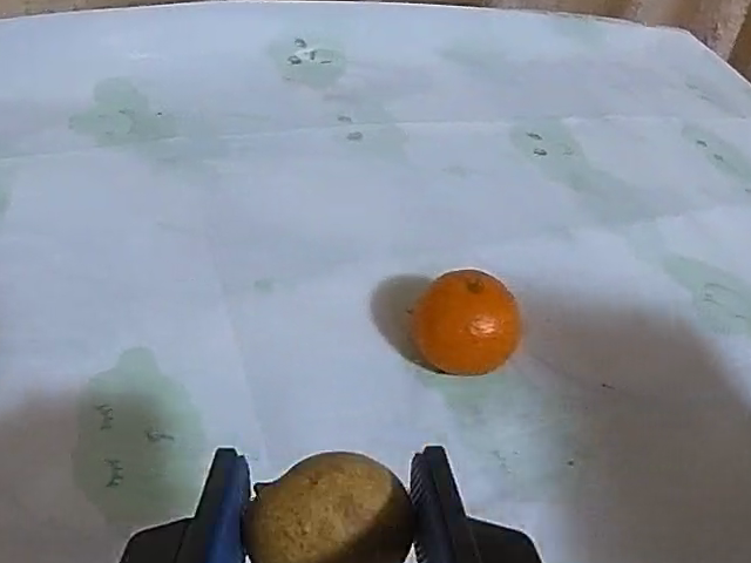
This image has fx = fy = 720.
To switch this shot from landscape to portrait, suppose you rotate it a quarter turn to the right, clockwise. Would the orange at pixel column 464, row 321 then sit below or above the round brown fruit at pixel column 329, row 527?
Below.
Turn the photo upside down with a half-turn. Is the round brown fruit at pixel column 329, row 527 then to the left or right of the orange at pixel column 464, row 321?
Right.
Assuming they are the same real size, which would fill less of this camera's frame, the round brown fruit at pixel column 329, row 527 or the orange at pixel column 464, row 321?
The orange.
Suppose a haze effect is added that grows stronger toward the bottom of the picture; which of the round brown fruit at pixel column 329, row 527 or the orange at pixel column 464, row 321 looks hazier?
The round brown fruit.
